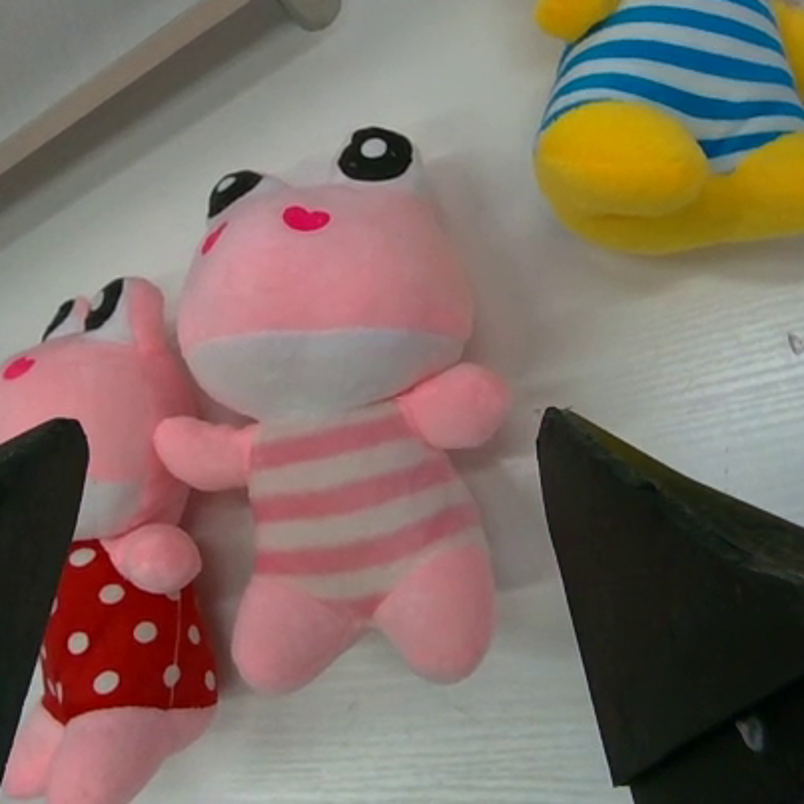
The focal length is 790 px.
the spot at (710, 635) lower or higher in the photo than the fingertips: lower
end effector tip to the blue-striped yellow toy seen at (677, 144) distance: 0.14 meters
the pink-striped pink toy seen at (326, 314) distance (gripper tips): 0.10 meters
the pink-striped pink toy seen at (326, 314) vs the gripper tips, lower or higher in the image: higher
